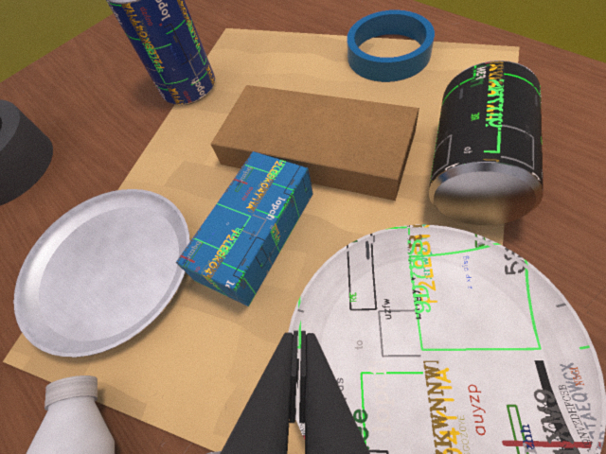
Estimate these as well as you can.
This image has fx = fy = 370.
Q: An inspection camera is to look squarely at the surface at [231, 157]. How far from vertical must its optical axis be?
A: 90°
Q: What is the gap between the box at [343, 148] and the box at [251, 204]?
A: 0.4cm
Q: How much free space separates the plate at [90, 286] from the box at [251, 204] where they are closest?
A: 0.4cm
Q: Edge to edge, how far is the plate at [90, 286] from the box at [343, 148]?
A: 6.2cm
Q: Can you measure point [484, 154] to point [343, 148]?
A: 11.5cm
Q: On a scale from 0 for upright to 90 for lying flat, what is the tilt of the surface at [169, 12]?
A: 0°
